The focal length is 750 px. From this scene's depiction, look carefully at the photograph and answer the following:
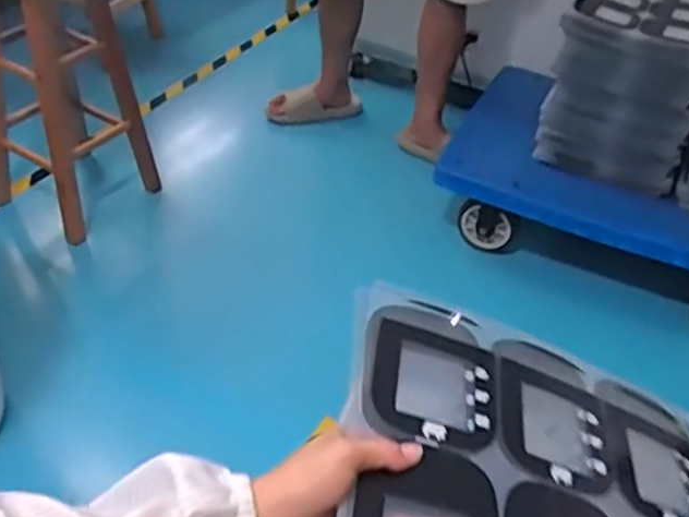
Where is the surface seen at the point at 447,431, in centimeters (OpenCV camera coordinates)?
(7.2, 12.0, 51.3)

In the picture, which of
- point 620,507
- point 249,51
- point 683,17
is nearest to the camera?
point 620,507

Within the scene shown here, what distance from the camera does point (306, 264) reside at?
1912 mm

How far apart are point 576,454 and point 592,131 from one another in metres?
1.179

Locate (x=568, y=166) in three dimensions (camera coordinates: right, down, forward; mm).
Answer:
(492, -202, 1643)

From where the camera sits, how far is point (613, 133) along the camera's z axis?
1.572 metres

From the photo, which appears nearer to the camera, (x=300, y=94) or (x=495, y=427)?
(x=495, y=427)

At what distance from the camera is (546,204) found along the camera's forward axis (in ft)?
5.446

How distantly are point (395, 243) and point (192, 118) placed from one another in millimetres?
935

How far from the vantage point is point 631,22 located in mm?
1496

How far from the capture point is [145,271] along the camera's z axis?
178.6 cm

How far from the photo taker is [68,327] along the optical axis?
1.793 metres

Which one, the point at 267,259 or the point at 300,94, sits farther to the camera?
the point at 300,94

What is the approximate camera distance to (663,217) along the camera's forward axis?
5.172ft

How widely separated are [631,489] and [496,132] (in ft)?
4.300

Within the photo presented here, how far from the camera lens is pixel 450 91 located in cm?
216.4

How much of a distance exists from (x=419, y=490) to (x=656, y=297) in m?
1.360

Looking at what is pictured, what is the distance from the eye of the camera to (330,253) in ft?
6.309

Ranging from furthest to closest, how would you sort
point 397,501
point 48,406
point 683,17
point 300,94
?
point 300,94 > point 48,406 > point 683,17 > point 397,501

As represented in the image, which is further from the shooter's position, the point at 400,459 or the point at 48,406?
the point at 48,406

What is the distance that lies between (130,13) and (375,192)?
115.9 centimetres

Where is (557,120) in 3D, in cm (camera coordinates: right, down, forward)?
(45.9, -29.6, 161.5)

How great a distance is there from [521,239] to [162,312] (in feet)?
2.841
